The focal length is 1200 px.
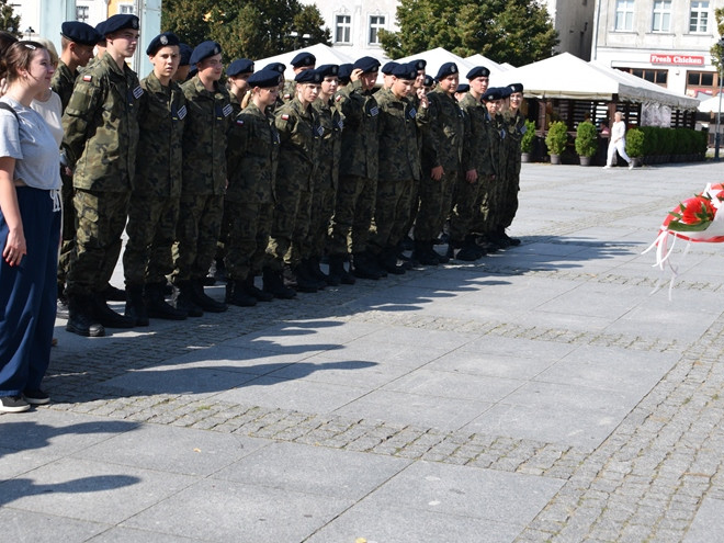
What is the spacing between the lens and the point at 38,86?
20.2ft

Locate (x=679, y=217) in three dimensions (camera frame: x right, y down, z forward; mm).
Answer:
(1087, -184, 4081)

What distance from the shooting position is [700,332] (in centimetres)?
925

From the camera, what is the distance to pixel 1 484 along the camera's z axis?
16.2ft

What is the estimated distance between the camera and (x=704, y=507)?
502 centimetres

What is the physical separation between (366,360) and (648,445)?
221cm

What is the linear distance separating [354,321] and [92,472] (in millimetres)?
4098

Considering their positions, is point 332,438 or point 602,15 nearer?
point 332,438

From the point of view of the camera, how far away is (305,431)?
5.93m

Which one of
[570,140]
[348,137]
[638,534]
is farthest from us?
[570,140]

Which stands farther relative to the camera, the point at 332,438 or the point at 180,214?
the point at 180,214

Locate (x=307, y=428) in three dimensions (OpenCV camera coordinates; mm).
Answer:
(-269, 779, 5985)

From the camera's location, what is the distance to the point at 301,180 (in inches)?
396

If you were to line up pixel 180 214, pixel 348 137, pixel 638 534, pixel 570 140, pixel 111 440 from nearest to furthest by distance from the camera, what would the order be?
pixel 638 534 < pixel 111 440 < pixel 180 214 < pixel 348 137 < pixel 570 140

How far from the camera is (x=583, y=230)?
1667 centimetres

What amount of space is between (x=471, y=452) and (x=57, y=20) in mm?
10011

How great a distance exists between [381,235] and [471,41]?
44.6 metres

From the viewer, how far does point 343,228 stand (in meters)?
11.0

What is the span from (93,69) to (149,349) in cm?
187

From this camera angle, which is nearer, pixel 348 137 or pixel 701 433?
pixel 701 433

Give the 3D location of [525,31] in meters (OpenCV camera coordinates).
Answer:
(7.57, -11.09, 54.98)

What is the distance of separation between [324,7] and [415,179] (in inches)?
2334

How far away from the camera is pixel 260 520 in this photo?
4.64 meters
